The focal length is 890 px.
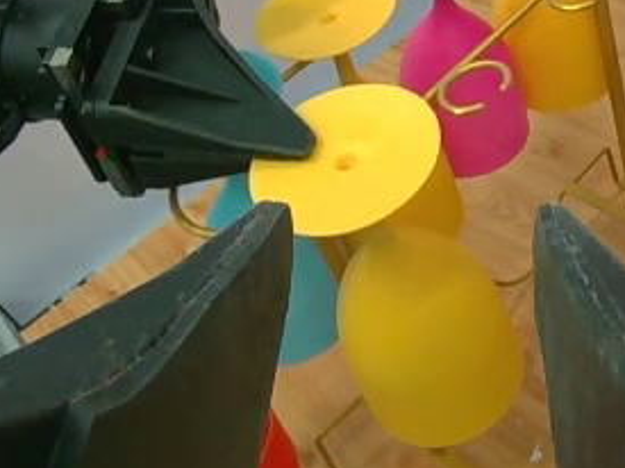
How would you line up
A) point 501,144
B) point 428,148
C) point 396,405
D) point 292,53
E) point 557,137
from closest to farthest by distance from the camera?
point 428,148 < point 396,405 < point 292,53 < point 501,144 < point 557,137

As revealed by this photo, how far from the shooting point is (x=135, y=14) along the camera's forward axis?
0.367 meters

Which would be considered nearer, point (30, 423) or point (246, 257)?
point (30, 423)

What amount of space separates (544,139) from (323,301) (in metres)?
0.392

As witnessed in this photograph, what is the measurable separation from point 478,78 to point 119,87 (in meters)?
0.240

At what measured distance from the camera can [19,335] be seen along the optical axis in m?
0.940

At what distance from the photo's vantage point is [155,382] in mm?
86

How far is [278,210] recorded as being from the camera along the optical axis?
0.489ft

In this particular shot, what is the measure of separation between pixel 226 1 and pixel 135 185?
61.5 cm

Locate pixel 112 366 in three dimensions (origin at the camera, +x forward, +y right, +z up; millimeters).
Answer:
(86, -18, -12)

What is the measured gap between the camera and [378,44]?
1022 mm

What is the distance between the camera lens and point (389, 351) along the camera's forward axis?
1.272 ft

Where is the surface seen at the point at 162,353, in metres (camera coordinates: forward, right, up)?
(0.090, -0.014, -0.011)

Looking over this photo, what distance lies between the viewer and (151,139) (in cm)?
35.0

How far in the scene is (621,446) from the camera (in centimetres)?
7.8

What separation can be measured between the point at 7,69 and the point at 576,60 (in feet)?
1.115

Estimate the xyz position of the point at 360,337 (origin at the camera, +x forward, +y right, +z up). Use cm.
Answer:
(39.4, 2.2, -4.4)

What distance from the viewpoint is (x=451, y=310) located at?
385 millimetres

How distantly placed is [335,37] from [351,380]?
0.360 meters

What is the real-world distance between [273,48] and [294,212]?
0.139 meters

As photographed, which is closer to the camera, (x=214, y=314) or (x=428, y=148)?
(x=214, y=314)

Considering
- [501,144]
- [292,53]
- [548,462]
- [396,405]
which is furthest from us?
[548,462]

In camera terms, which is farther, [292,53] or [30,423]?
[292,53]
